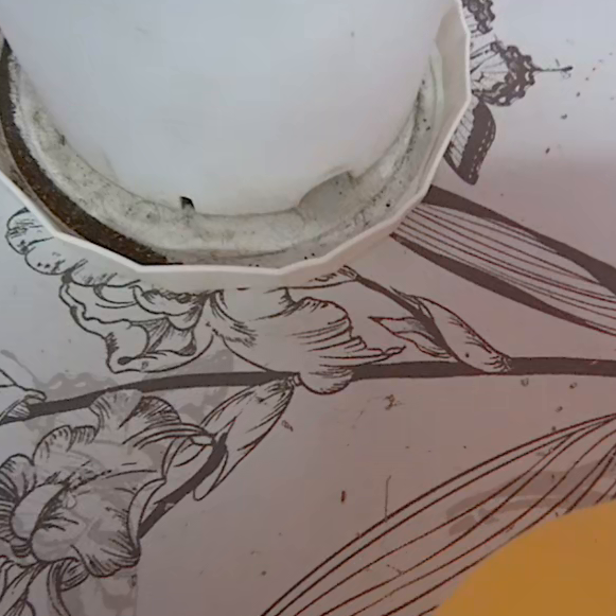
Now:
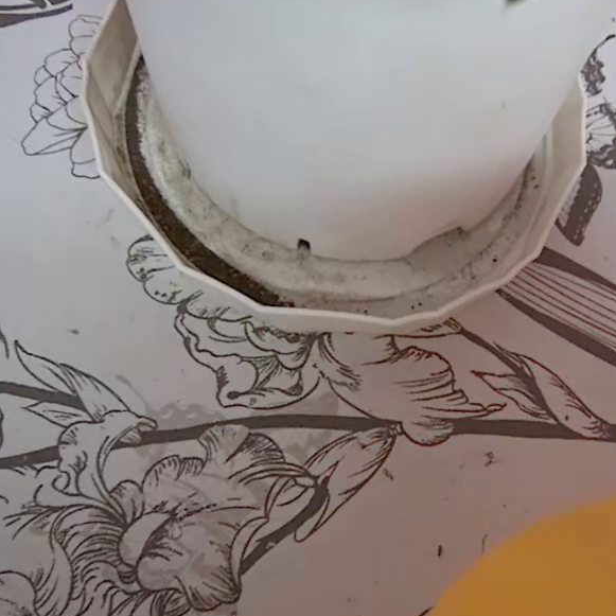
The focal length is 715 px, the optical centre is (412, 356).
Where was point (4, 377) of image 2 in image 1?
out of view
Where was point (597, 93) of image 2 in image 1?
[487, 32]
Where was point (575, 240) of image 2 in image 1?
[469, 179]
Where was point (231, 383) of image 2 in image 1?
[121, 348]
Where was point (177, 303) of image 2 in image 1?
[61, 273]
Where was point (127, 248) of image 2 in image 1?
[6, 221]
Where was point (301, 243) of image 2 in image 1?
[184, 201]
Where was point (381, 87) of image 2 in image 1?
[215, 20]
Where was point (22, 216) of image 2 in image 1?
out of view
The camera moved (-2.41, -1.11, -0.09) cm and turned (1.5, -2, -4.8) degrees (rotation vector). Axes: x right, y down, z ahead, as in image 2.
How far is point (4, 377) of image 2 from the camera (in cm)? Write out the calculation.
In image 1: out of view, so can't triangulate
Depth by eye ≈ 20.7 cm
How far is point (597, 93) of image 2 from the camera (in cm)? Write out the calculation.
In image 1: (487, 32)
Lens distortion: small, but non-square pixels can throw off triangulation
Depth by eye ≈ 27.8 cm
